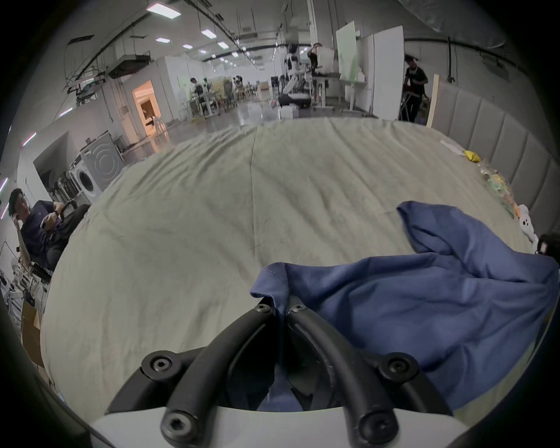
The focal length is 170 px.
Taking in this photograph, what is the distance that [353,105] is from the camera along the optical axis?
9.942ft

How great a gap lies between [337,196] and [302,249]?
125 mm

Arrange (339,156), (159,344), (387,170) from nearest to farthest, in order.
(159,344), (387,170), (339,156)

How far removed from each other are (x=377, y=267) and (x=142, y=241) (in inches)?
14.49

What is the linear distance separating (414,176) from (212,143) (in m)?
0.63

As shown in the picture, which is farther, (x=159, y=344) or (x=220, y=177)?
(x=220, y=177)

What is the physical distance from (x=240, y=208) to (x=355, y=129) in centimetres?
55.1

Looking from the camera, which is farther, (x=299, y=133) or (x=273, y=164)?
(x=299, y=133)

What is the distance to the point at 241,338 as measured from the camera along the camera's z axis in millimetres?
62

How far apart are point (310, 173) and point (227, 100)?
5916 millimetres

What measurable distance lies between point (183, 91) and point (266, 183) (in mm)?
6962

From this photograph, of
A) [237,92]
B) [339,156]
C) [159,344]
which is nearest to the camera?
[159,344]

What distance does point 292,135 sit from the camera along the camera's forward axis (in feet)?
1.60

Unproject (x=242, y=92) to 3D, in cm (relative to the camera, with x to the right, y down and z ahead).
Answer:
(-134.8, -478.6, 464.9)

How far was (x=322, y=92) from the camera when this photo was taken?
2859mm

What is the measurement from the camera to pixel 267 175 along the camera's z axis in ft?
1.08

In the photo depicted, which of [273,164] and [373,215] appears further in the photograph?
[273,164]

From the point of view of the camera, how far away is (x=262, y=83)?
14.986 ft

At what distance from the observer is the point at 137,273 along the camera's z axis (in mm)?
195

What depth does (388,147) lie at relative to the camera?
417mm

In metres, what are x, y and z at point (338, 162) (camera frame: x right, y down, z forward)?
(0.134, -0.144, 0.352)

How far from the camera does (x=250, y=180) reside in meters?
0.32

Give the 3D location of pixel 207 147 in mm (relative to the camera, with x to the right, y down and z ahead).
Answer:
(-247, -263, 494)
